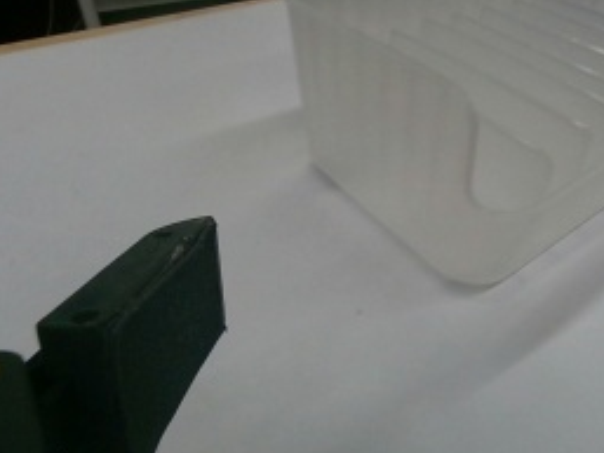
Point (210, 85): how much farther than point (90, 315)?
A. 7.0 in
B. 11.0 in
B.
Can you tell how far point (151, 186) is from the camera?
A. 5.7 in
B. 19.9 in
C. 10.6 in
C.
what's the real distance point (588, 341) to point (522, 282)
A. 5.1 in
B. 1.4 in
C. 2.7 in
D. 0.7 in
B.
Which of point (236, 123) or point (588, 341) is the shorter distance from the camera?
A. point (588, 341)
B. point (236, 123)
A.
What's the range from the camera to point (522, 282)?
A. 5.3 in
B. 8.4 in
B.
